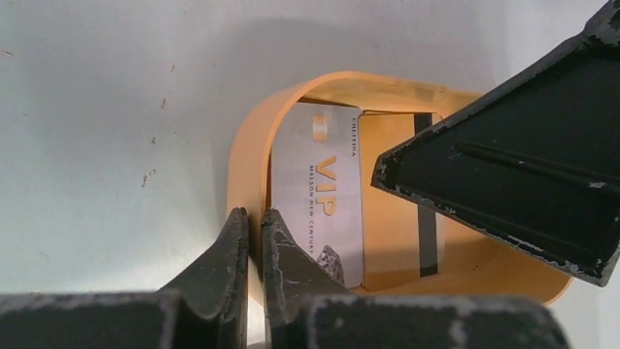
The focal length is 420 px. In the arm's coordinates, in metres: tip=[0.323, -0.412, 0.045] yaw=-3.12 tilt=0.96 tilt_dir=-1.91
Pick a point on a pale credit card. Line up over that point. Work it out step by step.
Pale credit card: at (315, 157)
Spot straight below the gripper: (223, 210)
Error right in the picture ~ 0.042 m
Error up in the picture ~ 0.022 m
Picture right, in the arm's axes = (cos(yaw), sin(yaw)) = (cos(-3.12), sin(-3.12)) = (-1.000, -0.022)
Picture up, in the arm's axes = (-sin(yaw), cos(yaw)) = (0.022, -1.000)
Move = error right * picture right + error up * picture up = 0.042 * (-1.000, -0.022) + 0.022 * (0.022, -1.000) = (-0.042, -0.023) m
New position = tip + move = (0.323, -0.412) + (-0.042, -0.023) = (0.281, -0.435) m
Length of the move = sqrt((-0.042)**2 + (-0.023)**2) = 0.048 m
Lined up before the move (within 0.02 m)? 0.048 >= 0.02, so no
